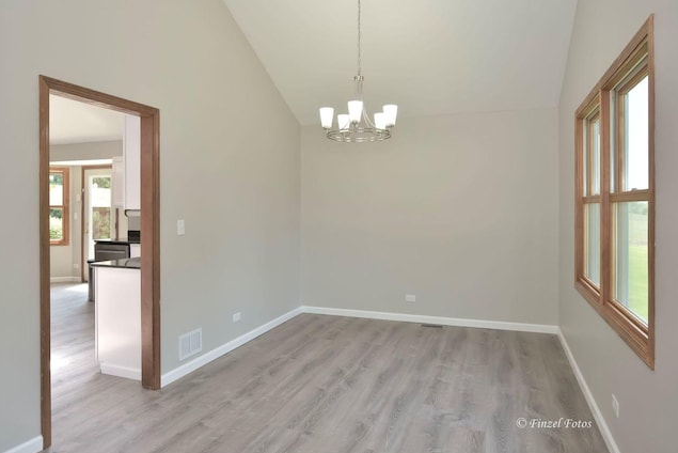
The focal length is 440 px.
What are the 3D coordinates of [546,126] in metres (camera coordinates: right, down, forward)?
(2.35, -1.13, 4.97)

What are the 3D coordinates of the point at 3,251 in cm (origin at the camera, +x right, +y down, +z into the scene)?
(-181, 14, 235)

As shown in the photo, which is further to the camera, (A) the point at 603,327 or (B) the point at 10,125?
(A) the point at 603,327

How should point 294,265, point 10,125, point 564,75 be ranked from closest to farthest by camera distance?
point 10,125 → point 564,75 → point 294,265

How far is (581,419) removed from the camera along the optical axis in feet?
9.63

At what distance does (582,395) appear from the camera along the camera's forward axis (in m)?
3.29

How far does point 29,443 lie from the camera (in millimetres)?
2492

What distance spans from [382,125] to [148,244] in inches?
82.0

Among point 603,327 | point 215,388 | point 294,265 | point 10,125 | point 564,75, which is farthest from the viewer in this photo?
point 294,265

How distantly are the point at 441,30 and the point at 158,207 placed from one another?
3118 mm

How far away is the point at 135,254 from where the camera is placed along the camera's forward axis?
640 centimetres

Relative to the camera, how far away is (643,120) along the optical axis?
2358mm

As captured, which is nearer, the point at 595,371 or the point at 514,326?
the point at 595,371

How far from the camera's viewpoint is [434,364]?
4011 mm

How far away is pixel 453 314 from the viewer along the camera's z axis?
212 inches

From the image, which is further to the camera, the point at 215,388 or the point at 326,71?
the point at 326,71

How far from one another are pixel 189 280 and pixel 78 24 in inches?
81.9

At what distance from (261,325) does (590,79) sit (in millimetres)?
3949

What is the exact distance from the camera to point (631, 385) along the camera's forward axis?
87.3 inches

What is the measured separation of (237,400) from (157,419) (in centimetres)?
56

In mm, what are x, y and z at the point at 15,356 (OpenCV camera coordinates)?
(-1790, 718, 2419)

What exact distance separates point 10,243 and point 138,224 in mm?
4817

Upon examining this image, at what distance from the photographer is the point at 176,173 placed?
3.65 meters
